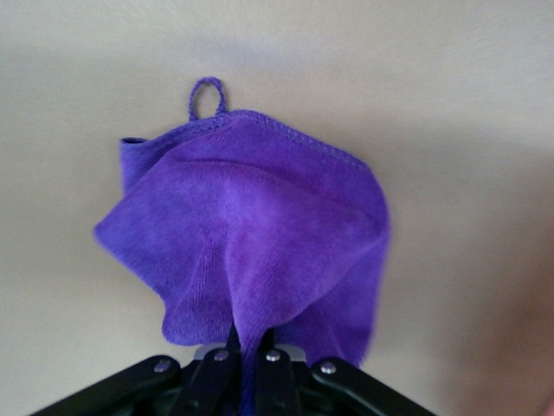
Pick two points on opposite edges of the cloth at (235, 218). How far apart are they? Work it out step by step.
Actual size ≈ 14.2 cm
Opposite edges: (123, 198), (387, 246)
Size in the image = √((387 − 123)² + (246 − 198)²) = 268 px
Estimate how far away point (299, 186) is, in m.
0.165
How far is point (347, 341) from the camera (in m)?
0.188
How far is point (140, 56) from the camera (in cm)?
16.0
